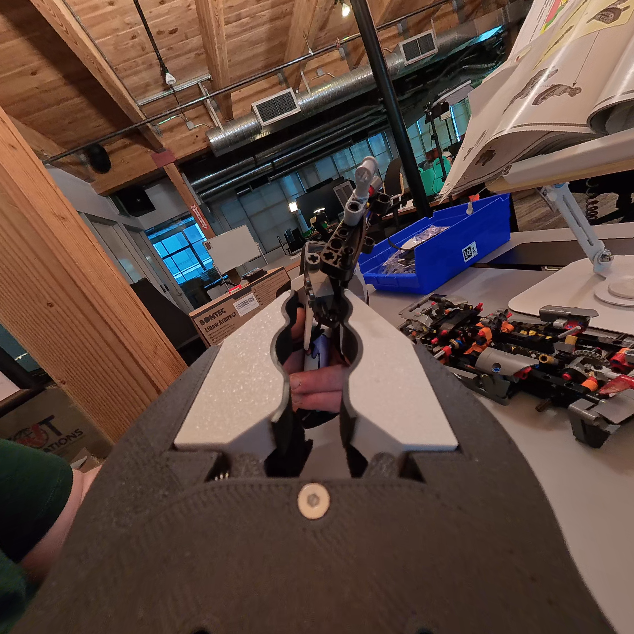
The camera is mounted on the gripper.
Q: Now determine: the spot at pixel (x=469, y=287) or the spot at pixel (x=536, y=152), which is farther from the camera? Answer in a sentence.
A: Between the spot at pixel (x=469, y=287) and the spot at pixel (x=536, y=152), the one lying at greater depth is the spot at pixel (x=469, y=287).
Q: Now determine: the spot at pixel (x=216, y=115) or the spot at pixel (x=95, y=375), which is farther from the camera? Answer in a sentence.
A: Between the spot at pixel (x=216, y=115) and the spot at pixel (x=95, y=375), the one lying at greater depth is the spot at pixel (x=216, y=115).
Q: Now determine: the spot at pixel (x=359, y=369) or the spot at pixel (x=15, y=430), which is farther from the camera? Answer in a sentence.
A: Between the spot at pixel (x=359, y=369) and the spot at pixel (x=15, y=430), the one lying at greater depth is the spot at pixel (x=15, y=430).
Q: Could you estimate how far the spot at pixel (x=589, y=163) is from the camera? Answer in m. Answer in a sentence.
A: The spot at pixel (x=589, y=163) lies at roughly 0.248 m from the camera.
Q: Please give distance of the spot at pixel (x=589, y=163) from the spot at pixel (x=95, y=375). Answer in m. Answer in a sentence.
A: Measured in 3D, the distance from the spot at pixel (x=589, y=163) to the spot at pixel (x=95, y=375) is 0.841 m.
